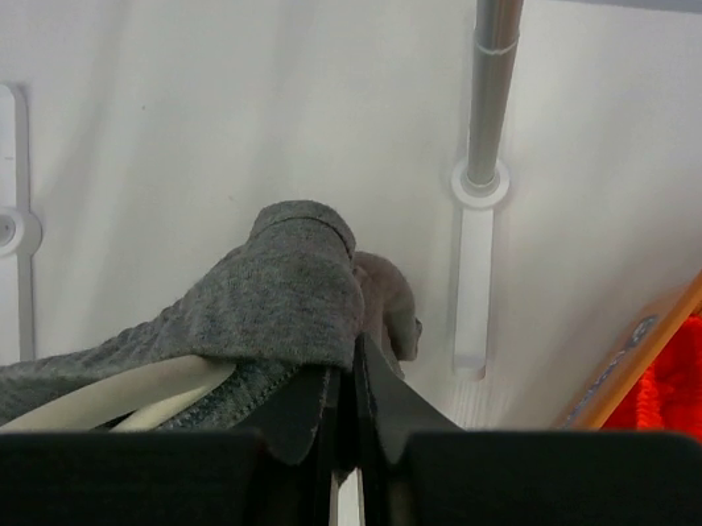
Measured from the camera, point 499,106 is 33.3 cm away.
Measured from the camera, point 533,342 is 47.8 cm away.
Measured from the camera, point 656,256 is 47.5 cm away.
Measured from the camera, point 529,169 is 51.0 cm away.
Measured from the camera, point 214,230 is 55.3 cm away.
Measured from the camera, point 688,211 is 47.9 cm away.
